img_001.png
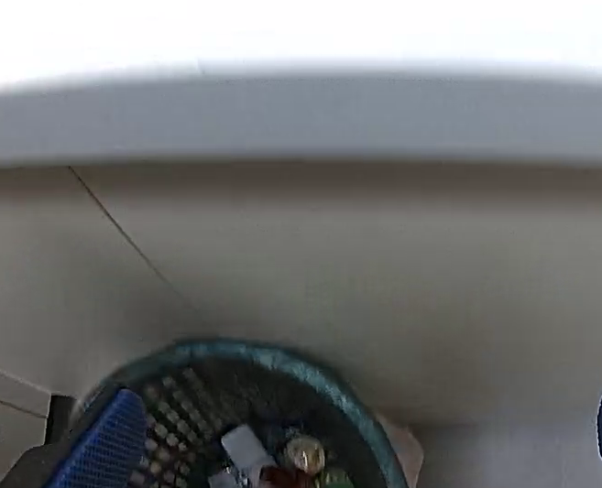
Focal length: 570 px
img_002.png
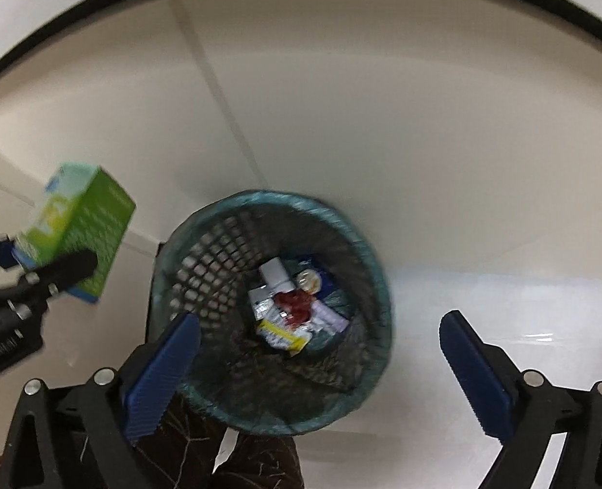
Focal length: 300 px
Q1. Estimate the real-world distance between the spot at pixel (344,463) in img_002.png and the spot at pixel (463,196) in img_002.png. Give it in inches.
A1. 32.9 inches

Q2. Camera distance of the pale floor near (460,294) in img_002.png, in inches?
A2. 30.4 inches

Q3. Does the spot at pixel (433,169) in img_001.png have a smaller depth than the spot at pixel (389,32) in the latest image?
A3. no

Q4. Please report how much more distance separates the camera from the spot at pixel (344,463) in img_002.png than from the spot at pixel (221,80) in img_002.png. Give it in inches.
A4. 21.8 inches

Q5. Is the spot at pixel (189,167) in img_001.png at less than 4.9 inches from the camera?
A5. no

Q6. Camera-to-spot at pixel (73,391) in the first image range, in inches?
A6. 32.5 inches

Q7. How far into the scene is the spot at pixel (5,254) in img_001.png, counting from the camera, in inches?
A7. 12.5 inches

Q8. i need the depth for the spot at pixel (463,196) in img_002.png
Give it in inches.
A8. 10.4 inches

